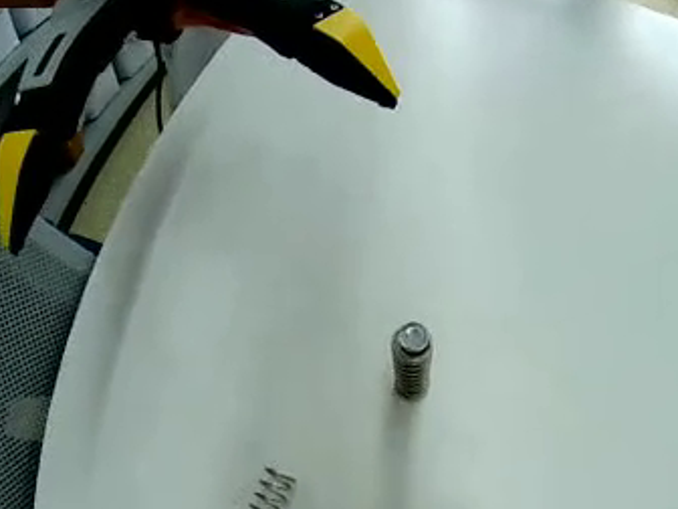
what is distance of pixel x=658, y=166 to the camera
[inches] I'd estimate 10.8 inches.
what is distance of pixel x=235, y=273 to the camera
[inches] I'd estimate 9.9 inches.
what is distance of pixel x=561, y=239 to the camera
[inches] I'd estimate 9.4 inches.
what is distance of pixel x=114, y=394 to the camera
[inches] I'd estimate 8.5 inches.
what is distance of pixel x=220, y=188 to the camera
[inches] I'd estimate 11.7 inches.
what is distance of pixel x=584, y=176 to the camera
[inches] I'd estimate 10.6 inches.
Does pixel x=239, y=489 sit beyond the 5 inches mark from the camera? yes
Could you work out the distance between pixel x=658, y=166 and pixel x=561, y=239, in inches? Looks like 5.5 inches.
